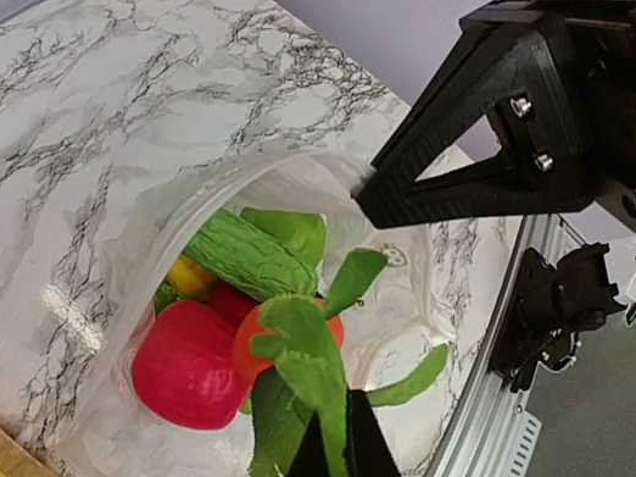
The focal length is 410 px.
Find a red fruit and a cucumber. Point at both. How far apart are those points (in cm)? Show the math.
Red fruit: at (188, 382), depth ≈ 18.5 cm
Cucumber: at (228, 245), depth ≈ 24.3 cm
Difference across the image ≈ 6.5 cm
Depth difference = 24.3 − 18.5 = 5.8 cm
Straight-line distance = √(difference across the image² + depth difference²) = √(6.5² + 5.8²) = 8.7 cm
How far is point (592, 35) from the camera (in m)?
0.10
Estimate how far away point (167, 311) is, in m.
0.20
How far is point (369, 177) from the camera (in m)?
0.14
